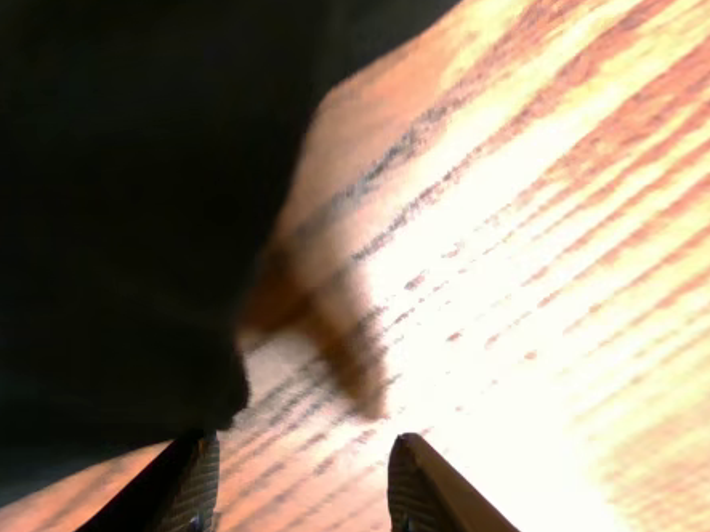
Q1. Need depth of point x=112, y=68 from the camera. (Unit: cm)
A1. approximately 7.0 cm

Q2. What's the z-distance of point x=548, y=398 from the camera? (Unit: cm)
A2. approximately 11.1 cm

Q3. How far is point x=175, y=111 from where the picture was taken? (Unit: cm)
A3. approximately 7.4 cm

